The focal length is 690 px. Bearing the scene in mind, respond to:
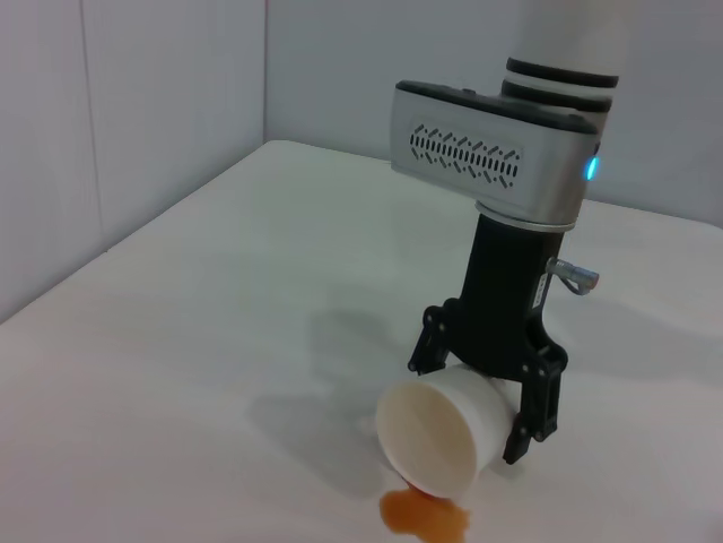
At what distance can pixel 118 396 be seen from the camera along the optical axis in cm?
45.4

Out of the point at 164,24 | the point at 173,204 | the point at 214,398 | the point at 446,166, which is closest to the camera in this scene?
the point at 446,166

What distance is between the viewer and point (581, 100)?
1.075 feet

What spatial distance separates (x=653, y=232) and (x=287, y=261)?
17.55 inches

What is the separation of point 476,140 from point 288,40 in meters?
0.584

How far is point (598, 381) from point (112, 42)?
0.468 meters

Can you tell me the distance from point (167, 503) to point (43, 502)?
0.213 feet

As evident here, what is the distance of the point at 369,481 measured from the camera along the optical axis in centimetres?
41.6

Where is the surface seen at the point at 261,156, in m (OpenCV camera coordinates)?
(-0.117, -0.150, 0.874)

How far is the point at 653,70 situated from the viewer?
2.562 feet

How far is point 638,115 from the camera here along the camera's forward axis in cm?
80.8

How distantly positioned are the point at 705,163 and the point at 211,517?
71.1 centimetres

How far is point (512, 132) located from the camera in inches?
12.99

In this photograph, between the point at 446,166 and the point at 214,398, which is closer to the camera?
the point at 446,166

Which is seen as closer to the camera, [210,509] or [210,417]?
[210,509]

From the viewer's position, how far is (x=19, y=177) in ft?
1.605

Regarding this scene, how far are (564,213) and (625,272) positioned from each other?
15.99 inches

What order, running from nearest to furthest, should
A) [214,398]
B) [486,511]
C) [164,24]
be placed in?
1. [486,511]
2. [214,398]
3. [164,24]

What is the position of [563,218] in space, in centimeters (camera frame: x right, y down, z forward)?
(10.5, -2.8, 34.5)

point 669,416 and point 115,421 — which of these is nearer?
point 115,421

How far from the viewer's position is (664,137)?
814mm

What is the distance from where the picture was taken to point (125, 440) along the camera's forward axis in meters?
0.421

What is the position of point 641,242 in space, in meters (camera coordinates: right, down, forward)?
(0.323, -0.036, 0.782)
